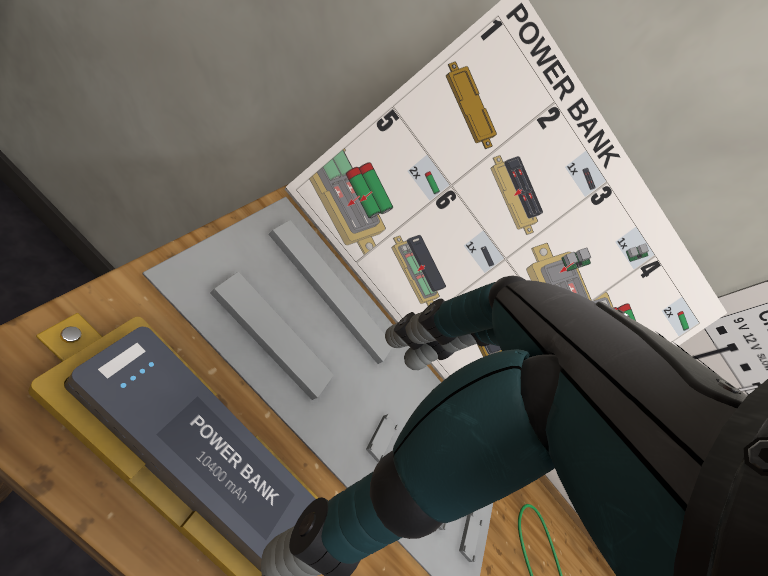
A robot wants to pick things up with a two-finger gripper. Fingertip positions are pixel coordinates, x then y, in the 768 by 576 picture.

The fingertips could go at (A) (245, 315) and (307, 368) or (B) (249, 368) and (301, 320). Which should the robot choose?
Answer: B

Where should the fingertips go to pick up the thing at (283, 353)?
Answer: [[253, 357], [290, 320]]

